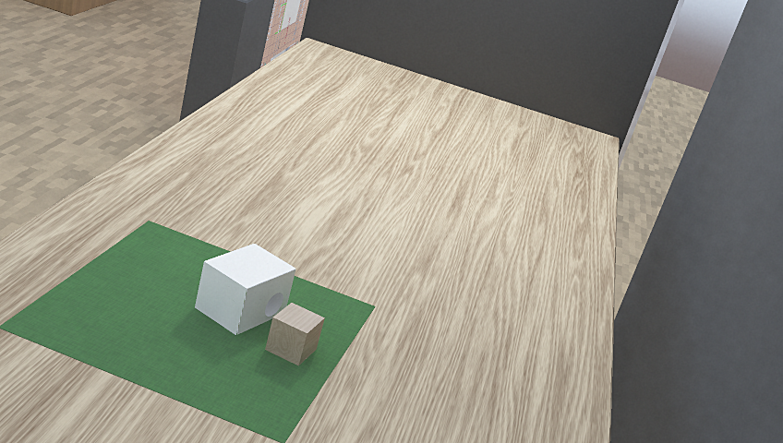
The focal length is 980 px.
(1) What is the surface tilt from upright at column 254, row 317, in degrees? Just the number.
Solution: 0
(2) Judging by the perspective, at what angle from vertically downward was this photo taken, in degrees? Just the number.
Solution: 65
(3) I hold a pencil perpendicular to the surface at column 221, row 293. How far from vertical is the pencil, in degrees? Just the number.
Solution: 90
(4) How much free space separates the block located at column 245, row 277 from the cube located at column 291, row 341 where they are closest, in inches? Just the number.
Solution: 1.0
